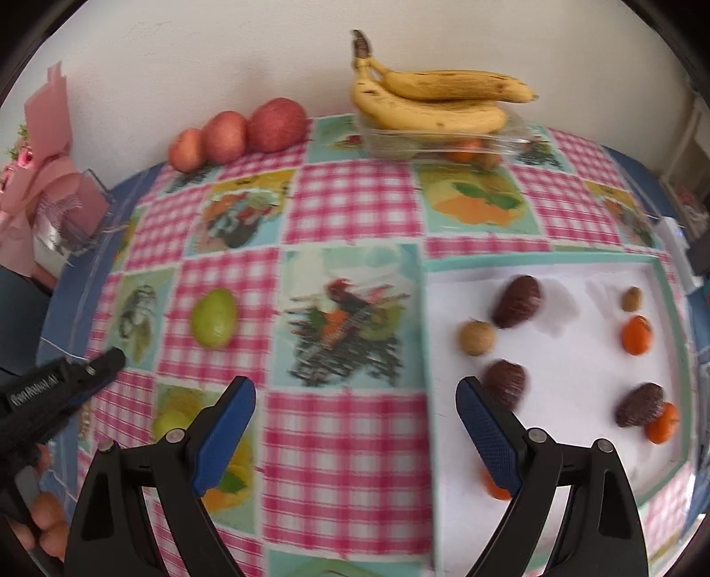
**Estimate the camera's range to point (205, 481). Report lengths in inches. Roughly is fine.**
2 inches

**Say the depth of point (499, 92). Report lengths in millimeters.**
191 millimeters

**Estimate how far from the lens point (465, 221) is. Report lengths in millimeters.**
217 millimeters

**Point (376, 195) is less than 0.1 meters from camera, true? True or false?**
false

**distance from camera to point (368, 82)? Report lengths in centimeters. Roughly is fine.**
20 centimeters

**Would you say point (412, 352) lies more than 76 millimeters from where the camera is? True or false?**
true

